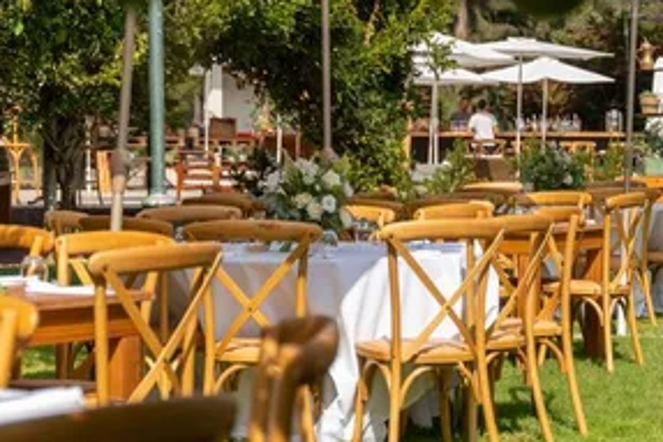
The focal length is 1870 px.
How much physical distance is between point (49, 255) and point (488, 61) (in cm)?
1568

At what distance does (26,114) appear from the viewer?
1409cm

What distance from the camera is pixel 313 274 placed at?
277 inches

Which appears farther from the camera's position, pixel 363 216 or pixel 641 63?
pixel 641 63

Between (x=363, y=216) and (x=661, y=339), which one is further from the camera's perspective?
(x=661, y=339)

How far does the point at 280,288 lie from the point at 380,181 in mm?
9264

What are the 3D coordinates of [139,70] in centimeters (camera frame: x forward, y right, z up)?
(1437, -148, 116)

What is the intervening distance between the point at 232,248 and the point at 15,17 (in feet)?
15.9

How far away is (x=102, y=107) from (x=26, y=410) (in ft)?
36.1

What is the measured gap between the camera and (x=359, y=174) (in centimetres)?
1544

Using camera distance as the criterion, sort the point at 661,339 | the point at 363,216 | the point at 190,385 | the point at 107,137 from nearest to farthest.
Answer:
the point at 190,385 → the point at 363,216 → the point at 661,339 → the point at 107,137

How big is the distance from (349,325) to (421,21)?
29.5 feet

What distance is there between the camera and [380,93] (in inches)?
629

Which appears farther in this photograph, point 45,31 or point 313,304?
point 45,31

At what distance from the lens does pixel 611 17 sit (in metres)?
32.2

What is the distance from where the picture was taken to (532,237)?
7485 millimetres

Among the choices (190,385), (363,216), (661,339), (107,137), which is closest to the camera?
(190,385)

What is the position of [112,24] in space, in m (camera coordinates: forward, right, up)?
(12.70, -1.50, 1.34)

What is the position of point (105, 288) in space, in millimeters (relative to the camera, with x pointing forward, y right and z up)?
(4962, -602, -178)

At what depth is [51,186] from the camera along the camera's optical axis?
55.1ft

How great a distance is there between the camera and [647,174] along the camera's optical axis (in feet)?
52.0

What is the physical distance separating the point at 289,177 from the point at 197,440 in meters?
5.57

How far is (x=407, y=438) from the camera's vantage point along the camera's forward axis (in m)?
7.49
